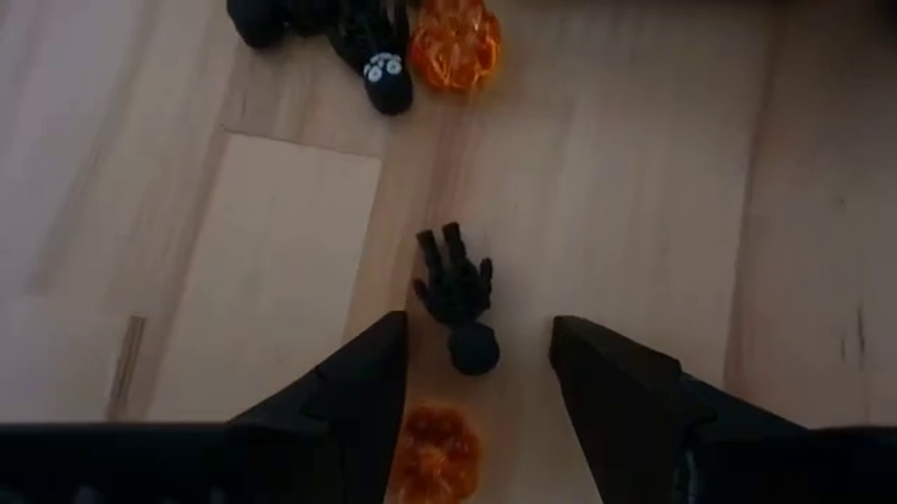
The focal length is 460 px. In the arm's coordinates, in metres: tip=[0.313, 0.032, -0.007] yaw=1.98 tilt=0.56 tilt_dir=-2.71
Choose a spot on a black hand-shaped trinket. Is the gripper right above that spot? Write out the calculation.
Black hand-shaped trinket: pixel (459, 291)
Going straight down, the gripper lands at: (493, 335)
Gap right in the picture ≈ -0.009 m
Gap up in the picture ≈ 0.009 m
Picture right, in the arm's axes = (cos(yaw), sin(yaw)) = (cos(1.98), sin(1.98)) = (-0.398, 0.917)
Picture up, in the arm's axes = (-sin(yaw), cos(yaw)) = (-0.917, -0.398)
Move = gap right · picture right + gap up · picture up = -0.009 · (-0.398, 0.917) + 0.009 · (-0.917, -0.398) = (-0.005, -0.012) m
New position = tip + move = (0.313, 0.032) + (-0.005, -0.012) = (0.308, 0.020) m
Distance to move = √((-0.005)² + (-0.012)²) = 0.013 m
Lined up (within 0.02 m)? 0.013 < 0.02, so yes
